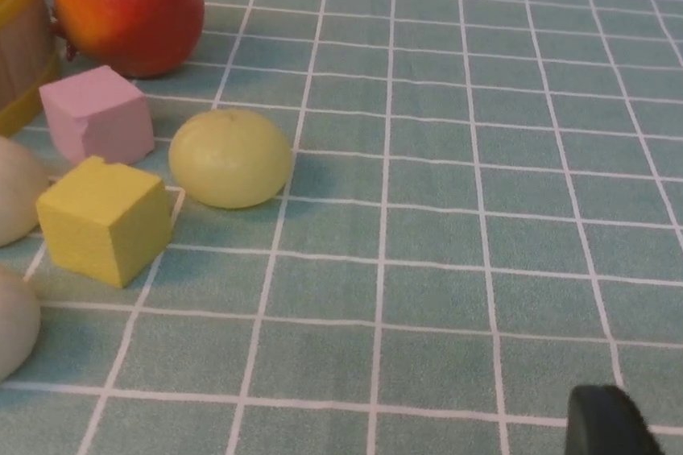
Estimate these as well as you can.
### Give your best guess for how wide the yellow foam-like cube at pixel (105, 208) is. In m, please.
Roughly 0.054 meters.

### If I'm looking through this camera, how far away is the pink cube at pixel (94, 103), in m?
Depth: 0.337 meters.

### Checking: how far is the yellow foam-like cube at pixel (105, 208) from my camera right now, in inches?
11.2 inches from the camera.

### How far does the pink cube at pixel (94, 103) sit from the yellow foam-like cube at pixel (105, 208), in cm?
Looks like 7.9 centimeters.

